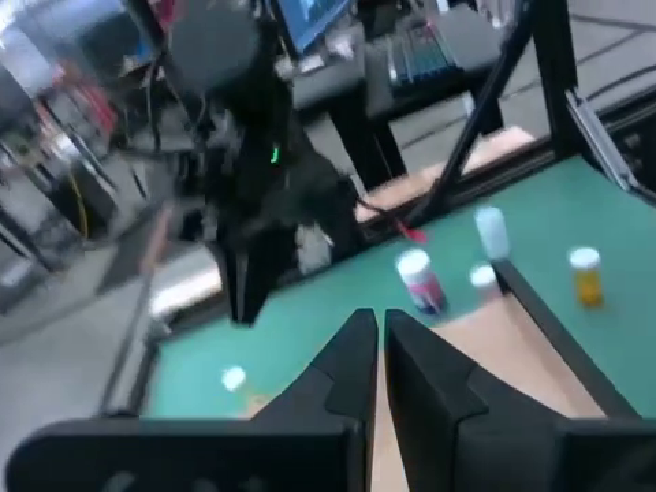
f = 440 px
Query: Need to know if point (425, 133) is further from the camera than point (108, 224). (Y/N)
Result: N
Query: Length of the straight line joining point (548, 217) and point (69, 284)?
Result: Taking depth into account, point (548, 217) and point (69, 284) are 3.8m apart.
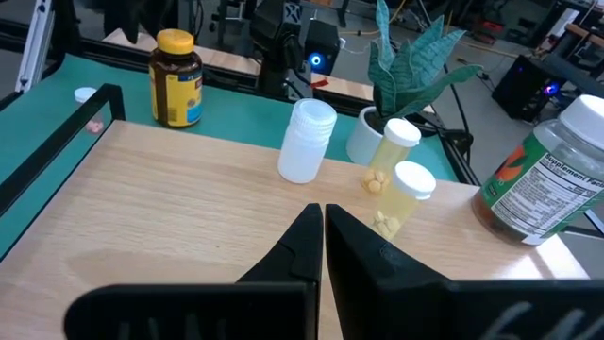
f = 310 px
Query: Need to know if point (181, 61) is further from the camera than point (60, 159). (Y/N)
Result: Y
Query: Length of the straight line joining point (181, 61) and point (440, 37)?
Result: Taking depth into account, point (181, 61) and point (440, 37) are 0.4m apart.
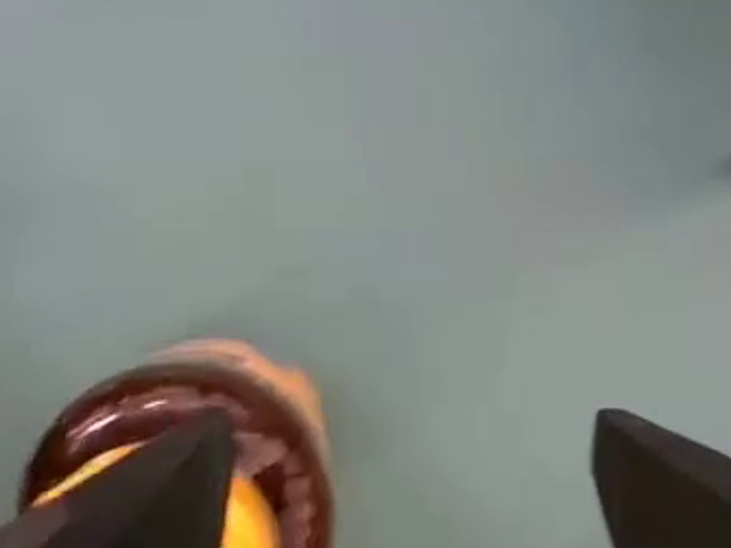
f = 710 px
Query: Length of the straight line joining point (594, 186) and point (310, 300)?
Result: Taking depth into account, point (594, 186) and point (310, 300) are 0.1m apart.
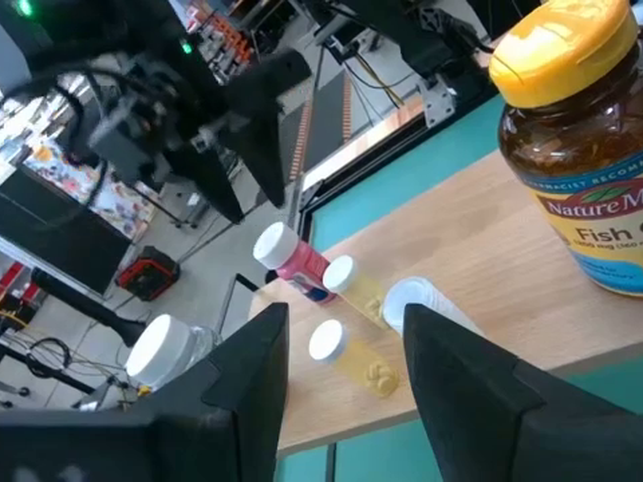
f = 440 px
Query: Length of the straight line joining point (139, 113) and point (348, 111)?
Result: Taking depth into account, point (139, 113) and point (348, 111) are 3.1m apart.
